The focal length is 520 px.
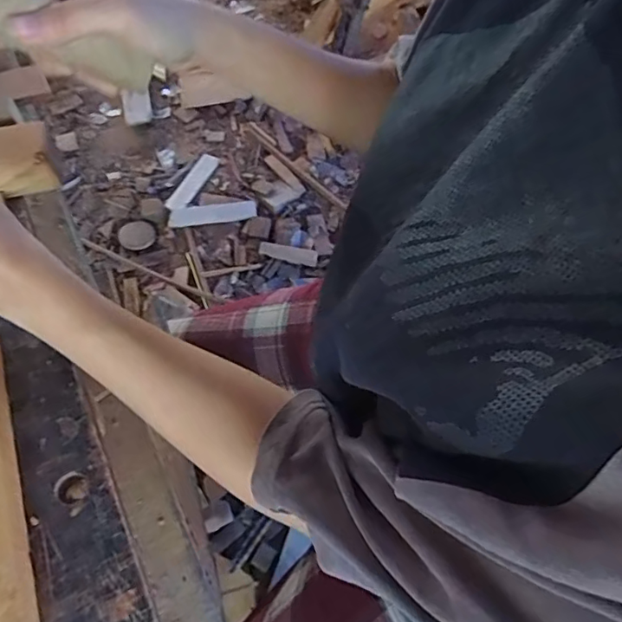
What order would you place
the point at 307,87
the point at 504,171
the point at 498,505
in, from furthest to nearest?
the point at 307,87, the point at 504,171, the point at 498,505

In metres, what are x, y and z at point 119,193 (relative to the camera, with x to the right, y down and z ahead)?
(-0.485, -0.297, 1.327)

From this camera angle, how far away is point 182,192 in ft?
4.352

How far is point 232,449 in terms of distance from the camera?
30.6cm

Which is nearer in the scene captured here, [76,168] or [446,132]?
[446,132]

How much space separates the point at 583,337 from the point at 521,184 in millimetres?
65

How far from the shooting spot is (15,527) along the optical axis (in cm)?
31.3

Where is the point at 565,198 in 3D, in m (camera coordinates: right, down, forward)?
(0.086, -0.038, 0.177)

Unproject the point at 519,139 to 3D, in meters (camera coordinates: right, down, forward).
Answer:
(0.077, -0.063, 0.194)

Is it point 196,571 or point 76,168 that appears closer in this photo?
point 196,571

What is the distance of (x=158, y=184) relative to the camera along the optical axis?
134.3 centimetres

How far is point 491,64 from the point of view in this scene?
0.782 ft

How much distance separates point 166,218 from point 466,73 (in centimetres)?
112.5

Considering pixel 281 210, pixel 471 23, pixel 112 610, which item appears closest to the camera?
pixel 471 23

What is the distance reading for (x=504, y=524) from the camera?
14.9 centimetres

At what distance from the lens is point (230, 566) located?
0.947 metres

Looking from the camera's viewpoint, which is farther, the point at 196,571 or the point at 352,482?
the point at 196,571

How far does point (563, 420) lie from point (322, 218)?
119.7 centimetres

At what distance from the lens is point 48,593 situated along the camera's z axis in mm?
318

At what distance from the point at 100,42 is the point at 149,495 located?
0.337 meters

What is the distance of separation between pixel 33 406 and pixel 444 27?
0.352m

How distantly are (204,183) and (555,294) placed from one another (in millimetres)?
1276

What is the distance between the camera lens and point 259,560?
3.170 ft
